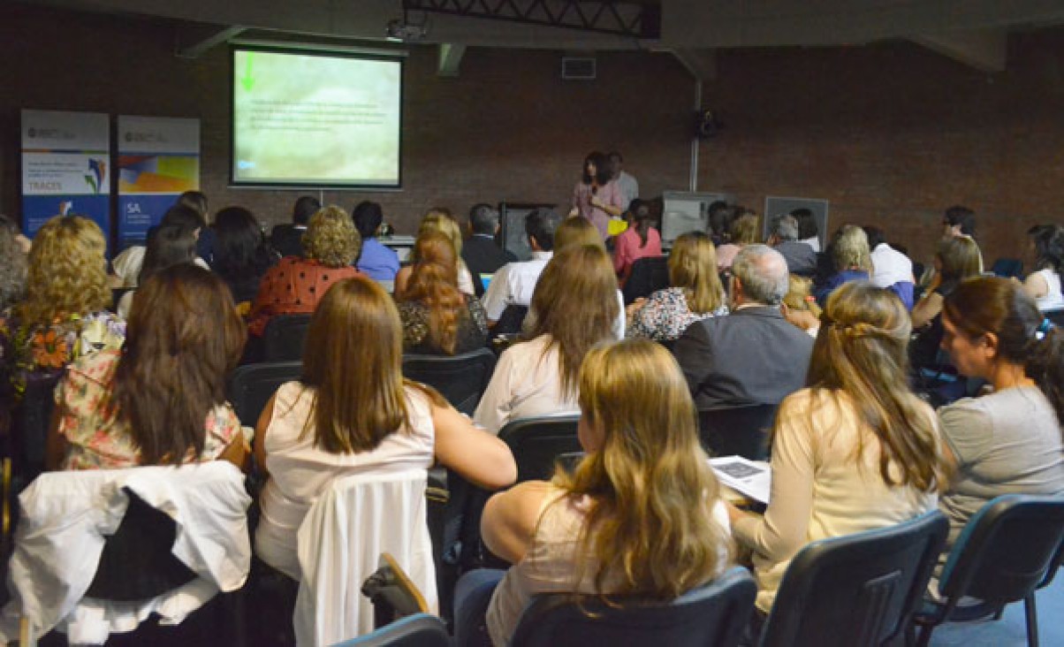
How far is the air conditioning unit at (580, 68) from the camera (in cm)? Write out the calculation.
Endpoints: (560, 68), (596, 68)
Actual size ~ 42.6 cm
Size in the image = 596 - 560 = 36 px
Focal length ~ 1030 px
Depth = focal length * actual size / size in the image = 1030 * 42.6 / 36 = 1218.8 cm
